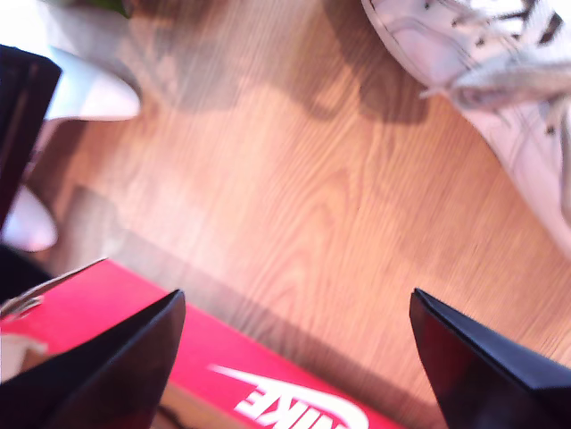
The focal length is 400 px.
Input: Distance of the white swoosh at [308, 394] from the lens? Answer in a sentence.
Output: In camera coordinates, the white swoosh at [308, 394] has a depth of 27.9 centimeters.
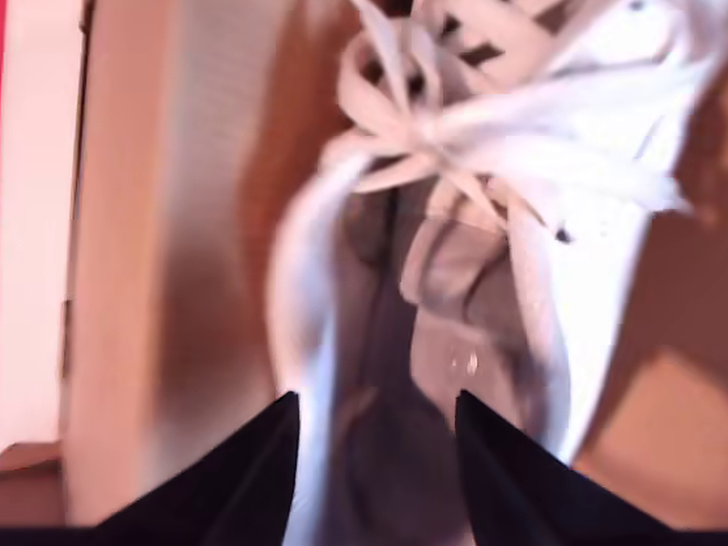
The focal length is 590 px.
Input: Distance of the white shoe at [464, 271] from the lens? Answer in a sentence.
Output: In camera coordinates, the white shoe at [464, 271] has a depth of 15.7 centimeters.
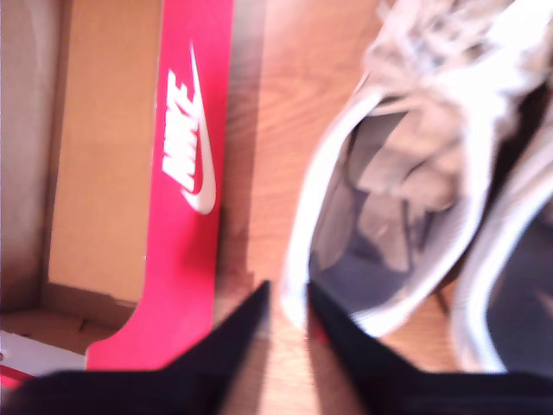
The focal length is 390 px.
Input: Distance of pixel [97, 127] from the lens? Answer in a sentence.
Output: In camera coordinates, pixel [97, 127] has a depth of 36.9 centimeters.
